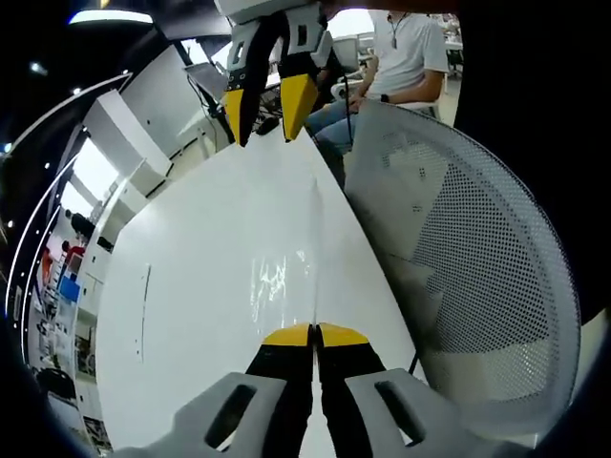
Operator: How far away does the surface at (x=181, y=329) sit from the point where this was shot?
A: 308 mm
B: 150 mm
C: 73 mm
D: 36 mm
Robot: A
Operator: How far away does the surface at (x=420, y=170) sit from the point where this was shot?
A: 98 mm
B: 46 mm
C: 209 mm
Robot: C
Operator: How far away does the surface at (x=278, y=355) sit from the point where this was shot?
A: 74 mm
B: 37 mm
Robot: A
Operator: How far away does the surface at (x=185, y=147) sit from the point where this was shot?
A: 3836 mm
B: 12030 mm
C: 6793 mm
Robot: A
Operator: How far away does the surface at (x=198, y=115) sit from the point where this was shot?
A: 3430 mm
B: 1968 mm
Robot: B
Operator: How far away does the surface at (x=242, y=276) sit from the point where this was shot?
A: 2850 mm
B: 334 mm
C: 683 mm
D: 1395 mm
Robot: B
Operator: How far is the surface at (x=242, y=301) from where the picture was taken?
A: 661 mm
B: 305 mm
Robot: B
